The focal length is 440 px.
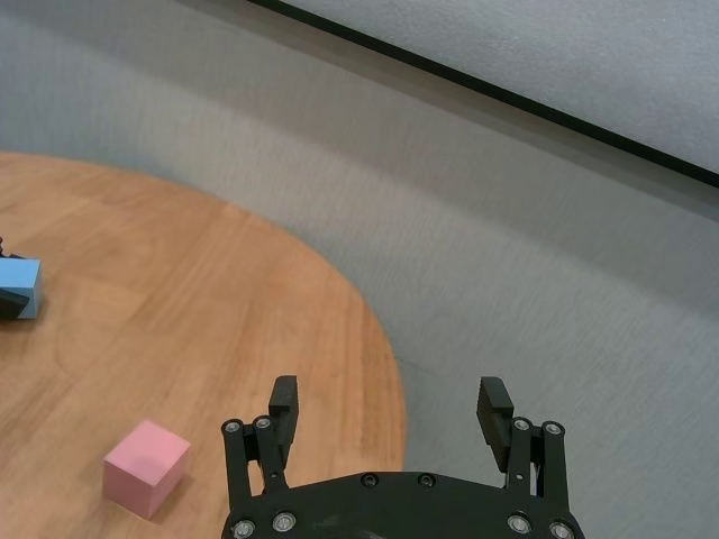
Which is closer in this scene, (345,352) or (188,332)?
(188,332)

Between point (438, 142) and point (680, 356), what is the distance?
14.81 inches

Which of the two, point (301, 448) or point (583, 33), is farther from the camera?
point (583, 33)

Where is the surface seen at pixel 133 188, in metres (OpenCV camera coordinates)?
(-0.278, -0.103, 0.540)

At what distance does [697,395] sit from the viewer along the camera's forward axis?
20.64 inches

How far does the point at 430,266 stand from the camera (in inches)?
21.81

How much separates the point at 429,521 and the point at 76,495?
0.22m

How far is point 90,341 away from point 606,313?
0.52m

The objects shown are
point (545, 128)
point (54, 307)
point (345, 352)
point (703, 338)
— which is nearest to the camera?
point (54, 307)

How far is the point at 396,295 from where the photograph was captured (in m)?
0.58

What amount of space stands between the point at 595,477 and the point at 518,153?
1.513ft

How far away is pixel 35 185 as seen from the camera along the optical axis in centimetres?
47.1

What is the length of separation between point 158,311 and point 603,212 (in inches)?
17.92

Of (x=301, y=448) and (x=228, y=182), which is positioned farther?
(x=228, y=182)

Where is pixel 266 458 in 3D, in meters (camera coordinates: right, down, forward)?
(-0.027, 0.054, 0.128)

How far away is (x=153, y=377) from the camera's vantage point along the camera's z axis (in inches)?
12.18

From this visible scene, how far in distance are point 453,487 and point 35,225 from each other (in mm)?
458

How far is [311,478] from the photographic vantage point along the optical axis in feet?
0.93

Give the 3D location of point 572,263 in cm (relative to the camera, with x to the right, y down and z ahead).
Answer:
(24.4, -1.0, 50.5)

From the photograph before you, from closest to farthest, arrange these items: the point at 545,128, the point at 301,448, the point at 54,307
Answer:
the point at 301,448, the point at 54,307, the point at 545,128

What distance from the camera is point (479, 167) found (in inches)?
19.42

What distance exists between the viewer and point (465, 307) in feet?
1.85

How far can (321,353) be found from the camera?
39.3cm
